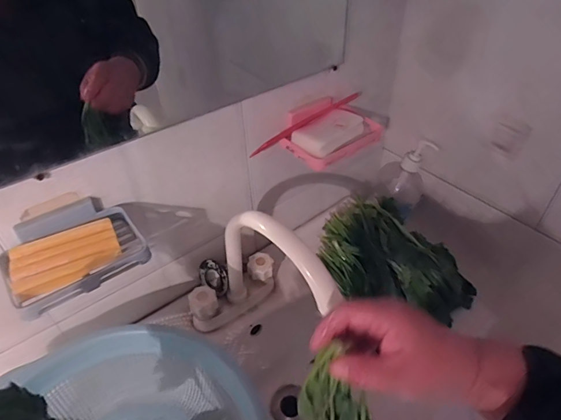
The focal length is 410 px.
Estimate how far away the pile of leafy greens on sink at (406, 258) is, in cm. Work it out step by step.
Opposite edges: (330, 216), (452, 323)
Actual span: about 25.8 cm
Span in the image = sqrt((452 - 330)^2 + (323 - 216)^2) = 162 px
Distance from the camera = focal length * actual span / span in the image = 410 * 25.8 / 162 = 65.3 cm
